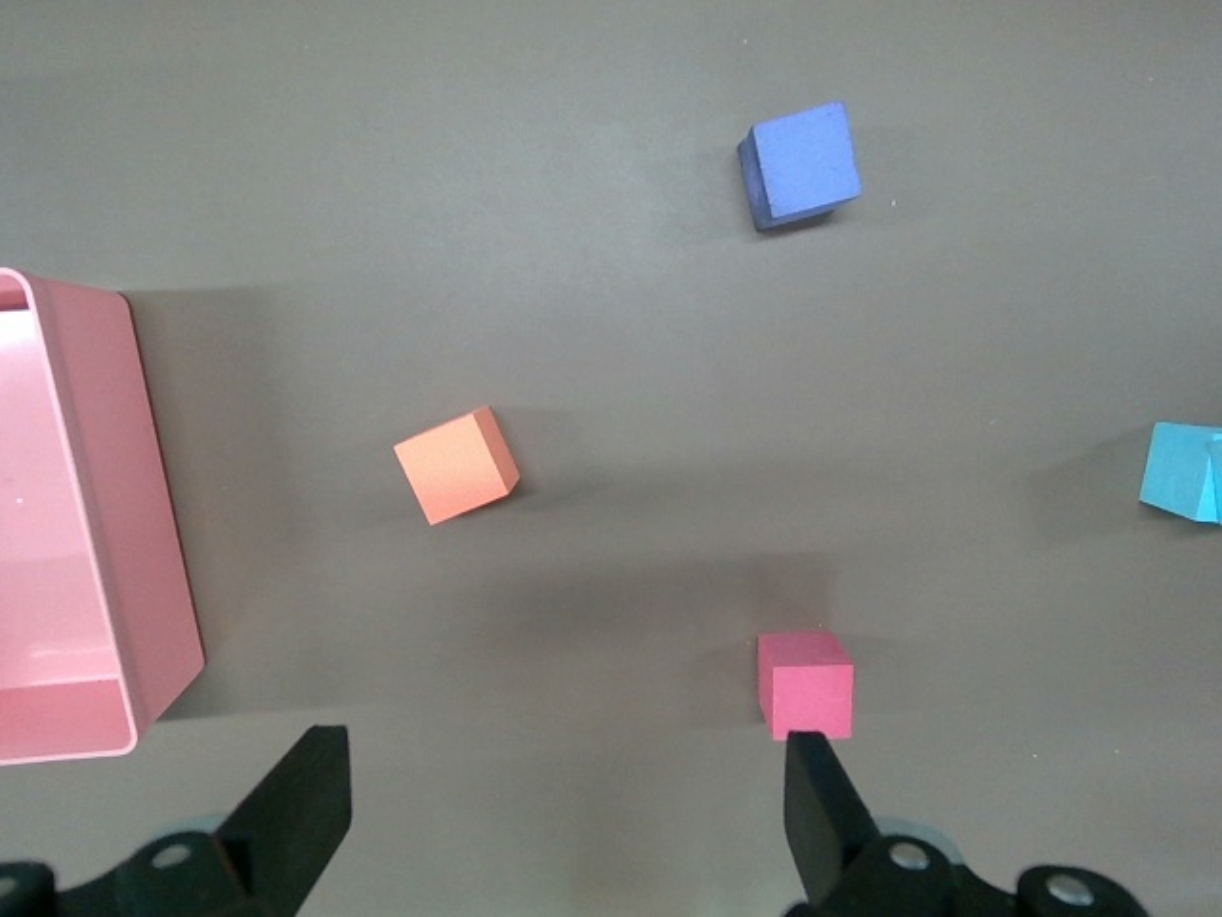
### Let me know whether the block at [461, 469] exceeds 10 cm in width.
No

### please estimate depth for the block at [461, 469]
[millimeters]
Estimated at 497 mm.

